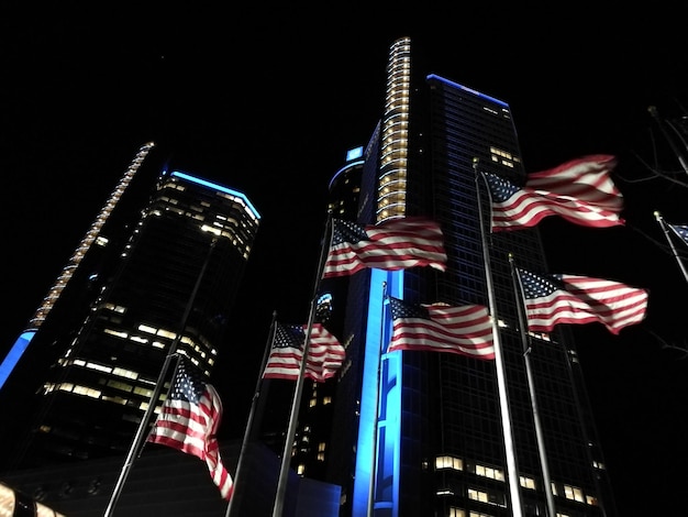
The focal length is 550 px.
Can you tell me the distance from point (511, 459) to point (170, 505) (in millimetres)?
36558

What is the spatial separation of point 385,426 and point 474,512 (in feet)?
51.9

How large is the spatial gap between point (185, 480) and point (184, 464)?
1.42 meters

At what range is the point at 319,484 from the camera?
51.0 metres

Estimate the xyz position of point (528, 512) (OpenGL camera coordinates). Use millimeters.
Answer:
(25013, -34421, -74625)

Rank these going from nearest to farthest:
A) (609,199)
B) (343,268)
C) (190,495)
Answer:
(609,199) < (343,268) < (190,495)

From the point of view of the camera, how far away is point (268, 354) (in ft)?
80.0

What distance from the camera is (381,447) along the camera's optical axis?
250 ft

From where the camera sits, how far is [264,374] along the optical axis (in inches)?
907

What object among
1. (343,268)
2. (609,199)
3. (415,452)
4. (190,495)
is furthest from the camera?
(415,452)

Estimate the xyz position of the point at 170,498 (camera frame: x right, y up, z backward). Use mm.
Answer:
(-13602, -18869, -43156)

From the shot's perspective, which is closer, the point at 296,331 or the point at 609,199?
the point at 609,199

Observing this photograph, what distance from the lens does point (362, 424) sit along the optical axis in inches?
3140

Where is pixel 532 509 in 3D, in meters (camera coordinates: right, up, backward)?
(26.17, -34.86, -76.25)

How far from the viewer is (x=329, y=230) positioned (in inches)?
869

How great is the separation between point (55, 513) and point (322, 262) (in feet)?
40.5

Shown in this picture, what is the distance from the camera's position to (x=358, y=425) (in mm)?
79438

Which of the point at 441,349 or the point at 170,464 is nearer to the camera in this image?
the point at 441,349

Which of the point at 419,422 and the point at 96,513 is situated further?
the point at 419,422

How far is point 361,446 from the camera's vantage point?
7656 centimetres

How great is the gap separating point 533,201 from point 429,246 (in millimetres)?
4171

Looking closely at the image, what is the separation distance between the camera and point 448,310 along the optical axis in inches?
797

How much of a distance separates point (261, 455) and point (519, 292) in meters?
30.3
